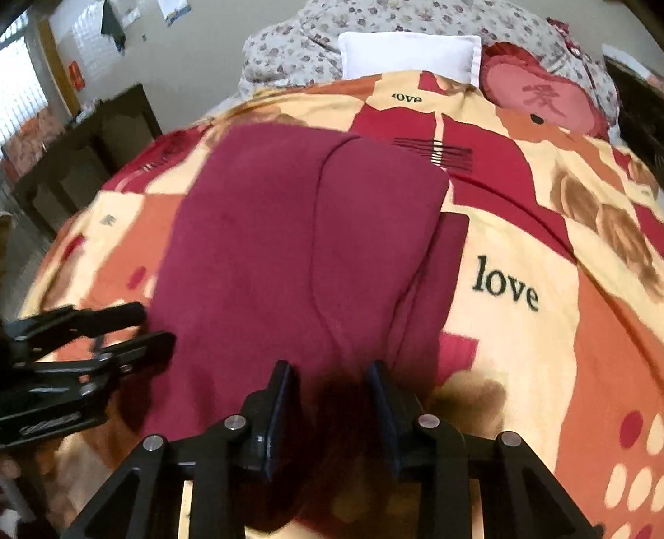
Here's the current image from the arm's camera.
1. Is the spot at (145, 218) further back in the scene than the spot at (413, 308)?
yes
2. Is the spot at (378, 283) further back in the scene than the spot at (252, 247)?
no
3. Is the spot at (475, 161) further back in the scene than the spot at (424, 248)?
yes
4. Say the depth of the spot at (183, 373).
13.4 centimeters
5. Q: distance between the spot at (424, 248) and the spot at (475, 161)?
24.5 centimeters
